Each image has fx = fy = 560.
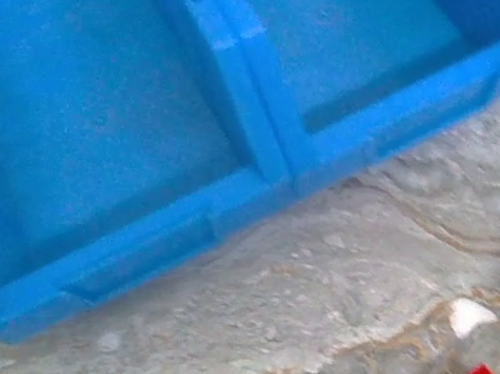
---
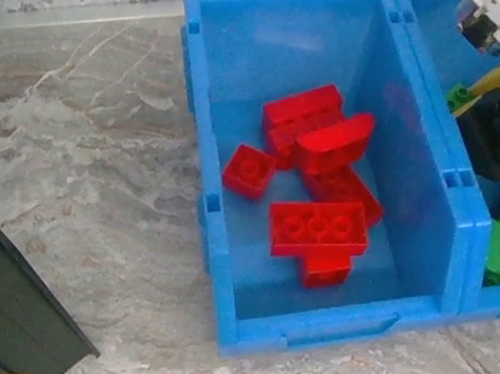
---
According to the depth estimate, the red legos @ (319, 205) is 383 millimetres from the camera.
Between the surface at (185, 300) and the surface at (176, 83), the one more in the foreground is the surface at (185, 300).
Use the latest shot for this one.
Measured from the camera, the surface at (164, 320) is 396 millimetres away.
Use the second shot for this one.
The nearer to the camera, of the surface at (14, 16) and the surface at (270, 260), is the surface at (270, 260).
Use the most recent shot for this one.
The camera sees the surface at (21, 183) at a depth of 446 millimetres.
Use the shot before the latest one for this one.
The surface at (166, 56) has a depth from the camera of 353 millimetres.
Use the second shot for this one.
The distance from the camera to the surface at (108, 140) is 469 millimetres.
